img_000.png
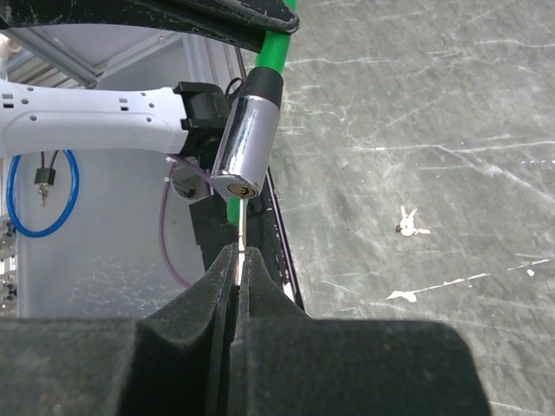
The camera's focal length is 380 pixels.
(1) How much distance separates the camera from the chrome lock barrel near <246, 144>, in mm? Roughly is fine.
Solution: about 149 mm
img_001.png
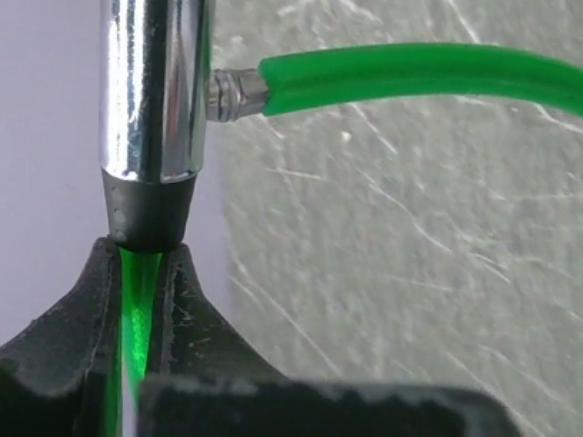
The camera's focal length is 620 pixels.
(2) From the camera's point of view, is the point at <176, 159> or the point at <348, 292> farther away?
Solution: the point at <348, 292>
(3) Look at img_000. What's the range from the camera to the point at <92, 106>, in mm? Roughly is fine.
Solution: about 372 mm
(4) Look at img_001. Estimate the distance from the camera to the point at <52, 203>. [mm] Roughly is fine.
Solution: about 749 mm
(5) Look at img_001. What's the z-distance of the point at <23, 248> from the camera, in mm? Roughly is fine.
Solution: about 735 mm
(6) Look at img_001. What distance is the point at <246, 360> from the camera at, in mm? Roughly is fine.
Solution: about 82 mm
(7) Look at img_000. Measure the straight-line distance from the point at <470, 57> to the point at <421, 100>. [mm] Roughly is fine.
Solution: about 80 mm
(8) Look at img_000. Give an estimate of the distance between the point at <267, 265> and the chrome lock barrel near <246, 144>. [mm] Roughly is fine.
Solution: about 380 mm
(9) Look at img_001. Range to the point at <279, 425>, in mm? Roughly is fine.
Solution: about 34 mm
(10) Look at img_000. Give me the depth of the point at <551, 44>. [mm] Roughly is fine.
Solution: about 464 mm
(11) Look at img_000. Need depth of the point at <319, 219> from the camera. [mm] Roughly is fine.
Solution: about 507 mm
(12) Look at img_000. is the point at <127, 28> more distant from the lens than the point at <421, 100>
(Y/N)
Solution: Y
